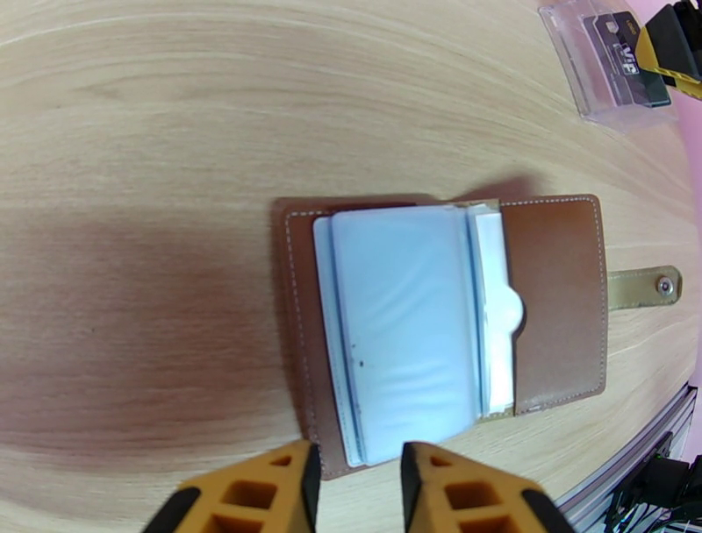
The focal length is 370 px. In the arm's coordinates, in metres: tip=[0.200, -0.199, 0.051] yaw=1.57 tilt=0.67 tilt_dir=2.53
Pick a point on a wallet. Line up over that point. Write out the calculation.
Wallet: at (390, 348)
Going straight down, the gripper lands at: (317, 415)
Offset right in the picture ≈ 0.026 m
Offset up in the picture ≈ 0.023 m
Picture right, in the arm's axes = (cos(yaw), sin(yaw)) = (cos(1.57), sin(1.57)) = (0.001, 1.000)
Picture up, in the arm's axes = (-sin(yaw), cos(yaw)) = (-1.000, 0.001)
Move = offset right × picture right + offset up × picture up = 0.026 × (0.001, 1.000) + 0.023 × (-1.000, 0.001) = (-0.023, 0.026) m
Goal = tip + move = (0.200, -0.199) + (-0.023, 0.026) = (0.177, -0.173) m
Length of the move = √((-0.023)² + 0.026²) = 0.035 m
Lined up to begin with (within 0.02 m)? 0.035 ≥ 0.02, so no
